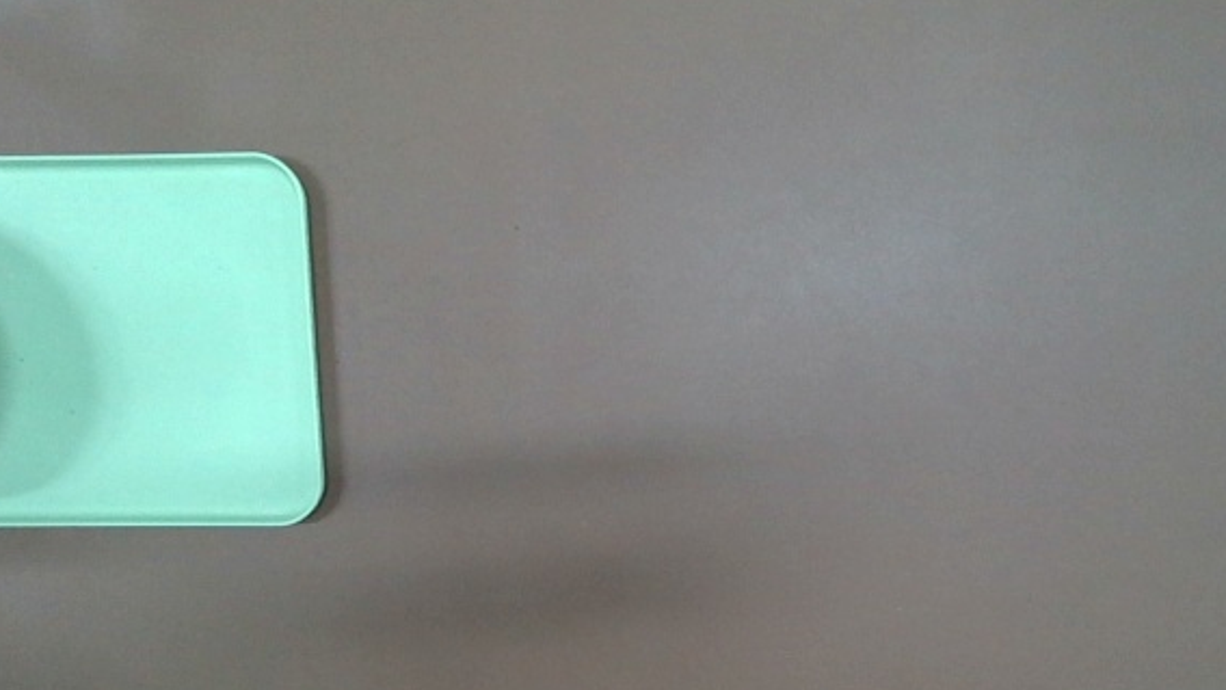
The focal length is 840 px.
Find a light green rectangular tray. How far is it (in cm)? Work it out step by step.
Location: (154, 399)
Edges: (156, 156), (156, 524)
Size in pixels = 524 - 156 = 368 px
Real size ≈ 26.6 cm
Depth = focal length · real size / size in pixels = 840 · 26.6 / 368 = 60.7 cm
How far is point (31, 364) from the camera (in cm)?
60.8
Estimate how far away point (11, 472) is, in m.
0.618
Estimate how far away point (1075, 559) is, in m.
0.600
